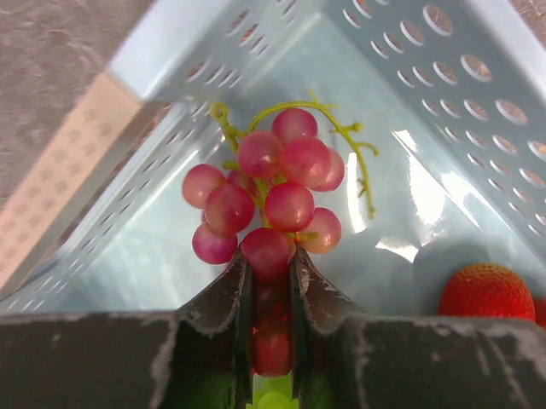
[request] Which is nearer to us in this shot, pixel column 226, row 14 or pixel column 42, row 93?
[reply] Depth-wise, of pixel column 226, row 14 and pixel column 42, row 93, the nearer is pixel column 226, row 14.
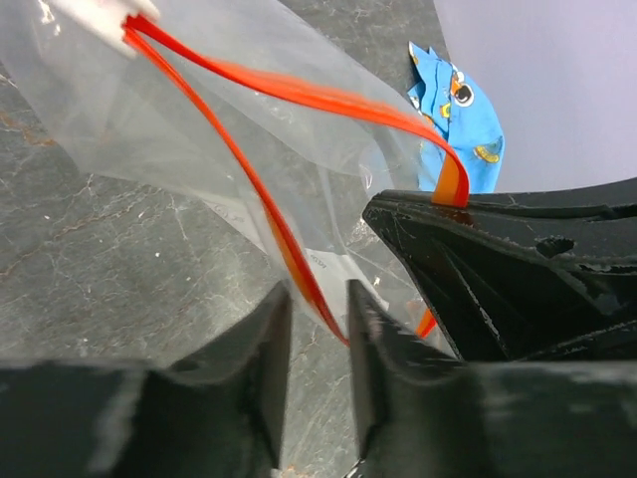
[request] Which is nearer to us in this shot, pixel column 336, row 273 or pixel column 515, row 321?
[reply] Depth-wise, of pixel column 336, row 273 and pixel column 515, row 321, the nearer is pixel column 515, row 321.
